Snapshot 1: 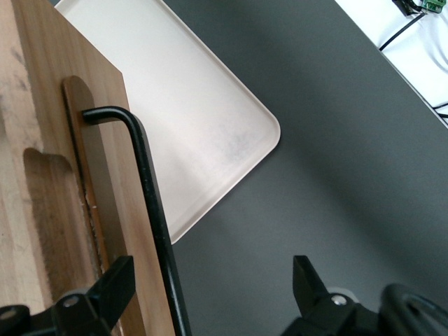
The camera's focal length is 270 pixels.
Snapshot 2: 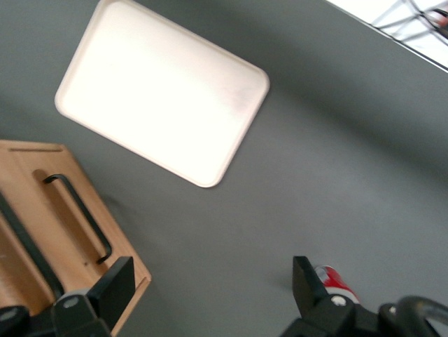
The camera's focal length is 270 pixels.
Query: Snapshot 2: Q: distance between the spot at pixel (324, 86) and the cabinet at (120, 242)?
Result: 52.4 centimetres
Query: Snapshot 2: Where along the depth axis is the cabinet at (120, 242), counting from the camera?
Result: 54.8 centimetres
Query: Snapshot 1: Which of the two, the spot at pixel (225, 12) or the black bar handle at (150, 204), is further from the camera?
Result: the spot at pixel (225, 12)
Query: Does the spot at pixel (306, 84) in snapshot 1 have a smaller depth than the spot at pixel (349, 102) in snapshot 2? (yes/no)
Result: yes
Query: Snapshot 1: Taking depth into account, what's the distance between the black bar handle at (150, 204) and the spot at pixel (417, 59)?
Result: 46.8 centimetres
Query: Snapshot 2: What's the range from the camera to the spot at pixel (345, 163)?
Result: 56.3 centimetres
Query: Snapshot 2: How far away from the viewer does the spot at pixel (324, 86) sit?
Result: 55.1 centimetres
